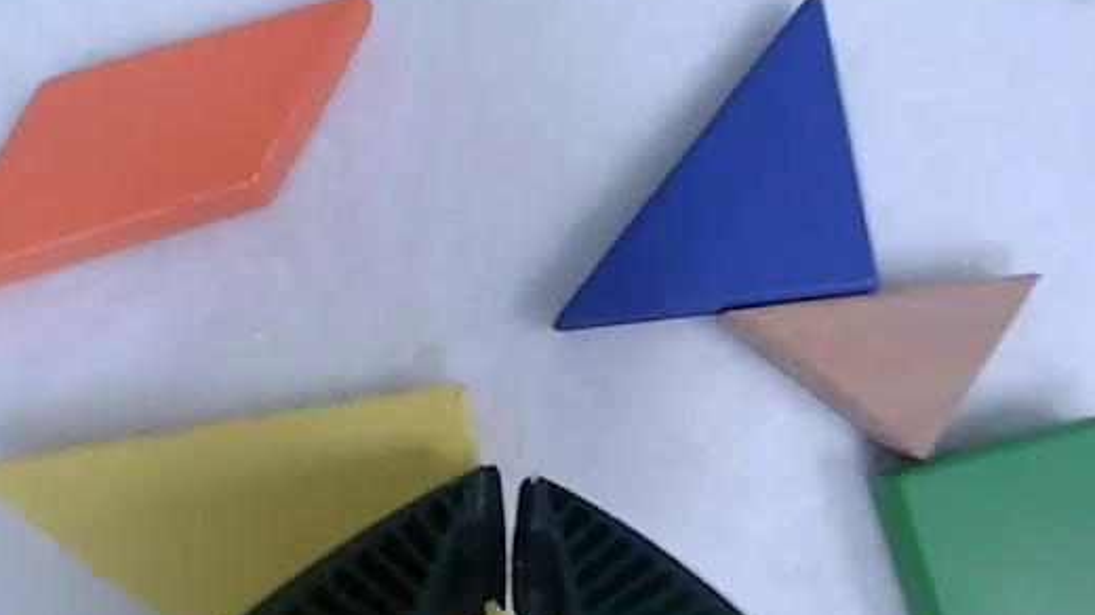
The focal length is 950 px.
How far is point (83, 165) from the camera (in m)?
0.134
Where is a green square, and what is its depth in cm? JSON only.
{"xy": [1026, 563], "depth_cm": 14.5}
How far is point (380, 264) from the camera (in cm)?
14.6
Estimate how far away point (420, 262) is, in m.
0.147
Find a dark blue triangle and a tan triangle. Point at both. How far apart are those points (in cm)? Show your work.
Dark blue triangle: pixel (742, 194), depth: about 14.8 cm
Tan triangle: pixel (889, 352), depth: about 14.8 cm
Offset in the image plane: about 3.4 cm
Depth offset = 14.8 - 14.8 = 0.0 cm
Straight-line distance = sqrt(offset in the image plane^2 + depth offset^2) = sqrt(3.4^2 + 0.0^2) = 3.4 cm
